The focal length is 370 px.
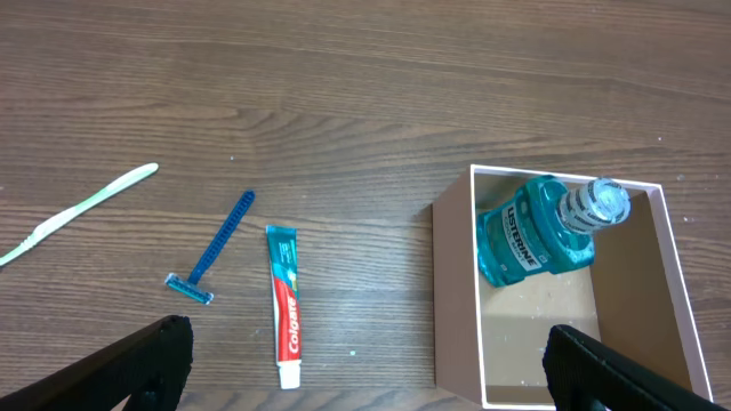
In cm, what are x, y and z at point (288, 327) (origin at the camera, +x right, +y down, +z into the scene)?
(-6.9, 10.6, 32.6)

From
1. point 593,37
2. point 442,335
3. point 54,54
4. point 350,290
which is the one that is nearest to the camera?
point 442,335

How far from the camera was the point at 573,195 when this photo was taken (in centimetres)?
24.6

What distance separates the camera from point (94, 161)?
1.197 feet

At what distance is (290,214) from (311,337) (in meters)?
0.122

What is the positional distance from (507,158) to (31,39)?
1.787 feet

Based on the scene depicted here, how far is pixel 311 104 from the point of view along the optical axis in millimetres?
423

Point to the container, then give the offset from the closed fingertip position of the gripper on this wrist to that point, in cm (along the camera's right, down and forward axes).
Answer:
(458, 298), offset (7.8, 4.3, 21.5)

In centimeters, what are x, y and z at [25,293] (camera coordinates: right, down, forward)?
(-29.7, 7.6, 32.0)

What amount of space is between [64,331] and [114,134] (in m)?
0.192

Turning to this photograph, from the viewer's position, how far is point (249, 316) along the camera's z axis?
342mm

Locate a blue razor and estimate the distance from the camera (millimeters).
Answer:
(215, 244), 355 millimeters

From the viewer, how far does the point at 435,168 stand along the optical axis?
1.384ft

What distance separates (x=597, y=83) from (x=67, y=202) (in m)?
0.641

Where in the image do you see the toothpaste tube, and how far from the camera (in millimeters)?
[286,303], 333 millimeters

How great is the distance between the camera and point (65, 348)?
31.1 cm

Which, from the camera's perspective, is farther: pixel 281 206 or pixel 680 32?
pixel 680 32

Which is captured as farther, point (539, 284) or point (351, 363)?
point (539, 284)

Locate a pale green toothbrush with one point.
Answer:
(79, 210)

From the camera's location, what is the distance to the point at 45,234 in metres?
0.334

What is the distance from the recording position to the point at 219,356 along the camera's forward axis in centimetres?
32.8
